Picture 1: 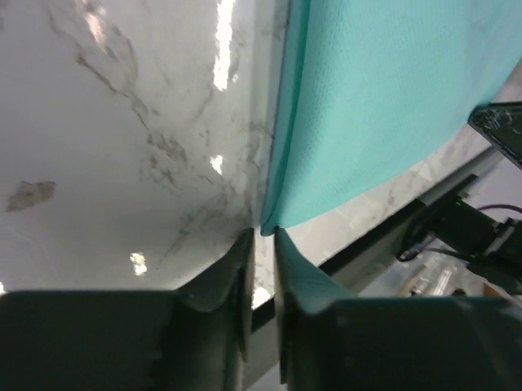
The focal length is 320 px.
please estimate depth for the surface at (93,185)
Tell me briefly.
Approximately 8.3 cm.
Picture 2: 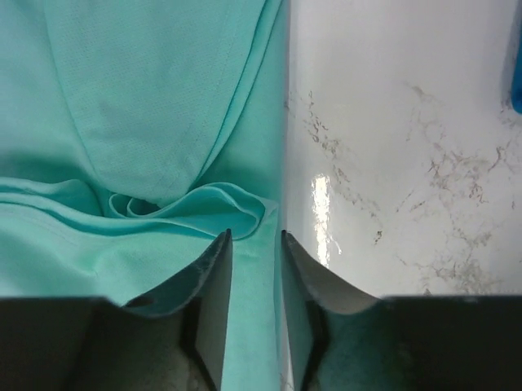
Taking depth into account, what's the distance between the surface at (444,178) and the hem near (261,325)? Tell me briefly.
Approximately 14.2 cm.
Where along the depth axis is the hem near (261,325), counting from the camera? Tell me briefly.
20.0 cm, roughly.
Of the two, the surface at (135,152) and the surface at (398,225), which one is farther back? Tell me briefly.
The surface at (398,225) is farther.
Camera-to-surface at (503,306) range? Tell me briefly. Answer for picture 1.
I'd estimate 3.4 cm.
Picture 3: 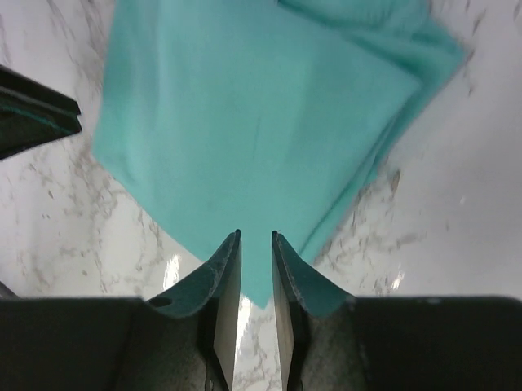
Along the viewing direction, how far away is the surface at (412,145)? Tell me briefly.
I'd estimate 18.9 cm.
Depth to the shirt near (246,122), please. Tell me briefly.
It's about 23.8 cm away.
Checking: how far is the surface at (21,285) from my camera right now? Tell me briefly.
I'd say 48.1 cm.
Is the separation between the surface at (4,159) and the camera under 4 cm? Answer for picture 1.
No
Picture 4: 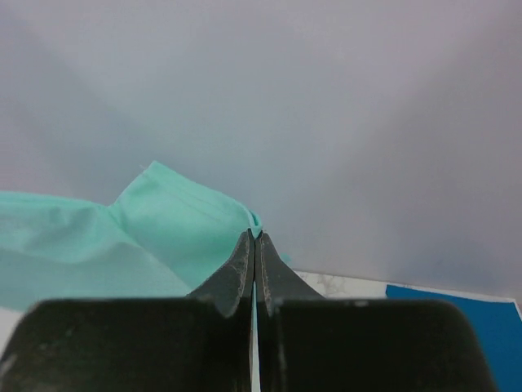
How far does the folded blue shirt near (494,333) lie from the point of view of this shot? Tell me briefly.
That's 53.4 cm.
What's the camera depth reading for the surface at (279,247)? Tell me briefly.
64.3 cm, roughly.
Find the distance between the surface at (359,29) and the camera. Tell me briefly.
Roughly 35.6 cm.
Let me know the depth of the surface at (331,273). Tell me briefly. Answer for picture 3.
Its depth is about 23.3 cm.
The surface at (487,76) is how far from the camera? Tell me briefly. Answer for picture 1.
About 22.7 cm.
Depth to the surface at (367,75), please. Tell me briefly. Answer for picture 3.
19.2 cm or so.
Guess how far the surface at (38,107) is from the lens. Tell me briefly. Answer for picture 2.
Around 17.3 cm.
